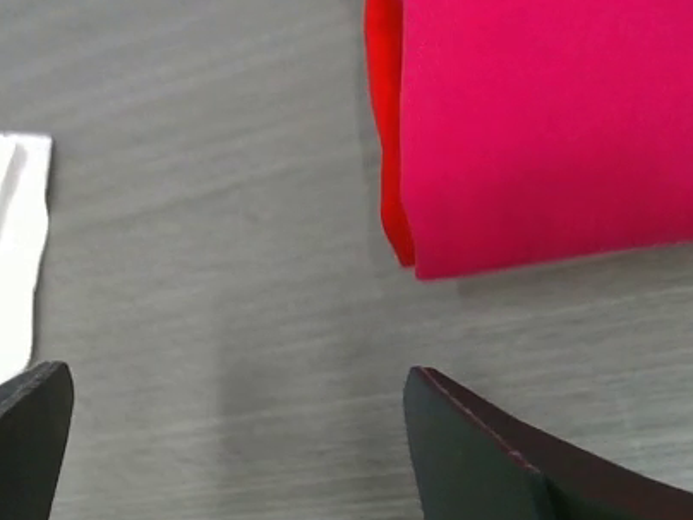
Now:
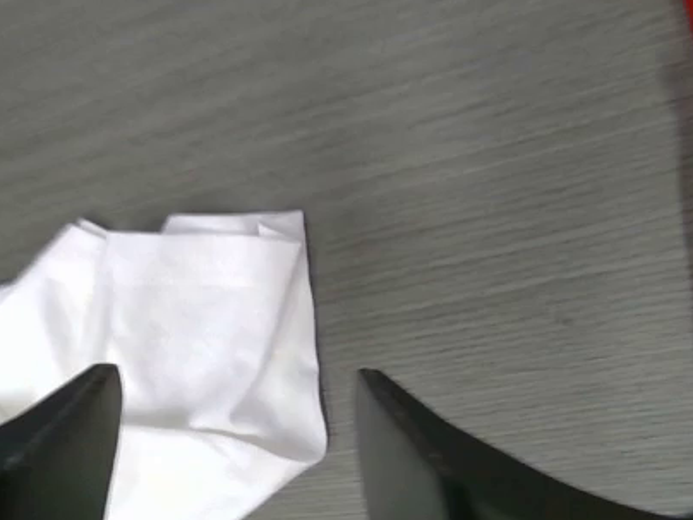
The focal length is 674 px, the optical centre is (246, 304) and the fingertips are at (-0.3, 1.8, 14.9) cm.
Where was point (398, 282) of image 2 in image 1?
[113, 189]
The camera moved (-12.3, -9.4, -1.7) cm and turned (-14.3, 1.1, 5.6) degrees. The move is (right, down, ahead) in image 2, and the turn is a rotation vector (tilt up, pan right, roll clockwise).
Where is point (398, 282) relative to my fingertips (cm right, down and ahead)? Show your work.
Match in image 1: (113, 189)
Lens distortion: small
Corrected for the turn = (113, 189) rotated by (14.3, -1.1, -5.6) degrees = (69, 19)
Shift in x = 69 - 398 = -329 px
Pixels from centre = 69 - 246 = -177 px
Depth = (focal length × move right - pixels from centre × move ahead) / shift = (674 × (-12.3) - (-177) × (-1.7)) / (-329) = (-8290.2 - 300.9) / (-329) = -8591.1 / (-329) = 26.1 cm
Right of the camera = (x - centre x) × depth / focal length = (398 - 246) × 26.1 / 674 = 5.9 cm
Down from the camera = (y - centre y) × depth / focal length = (282 - 304) × 26.1 / 674 = -0.9 cm
From the fingertips = (right, down, depth) - fingertips = (5.9, -0.9, 26.1) - (-0.3, 1.8, 14.9) = (6.2, -2.7, 11.2) cm
Between the fingers? no
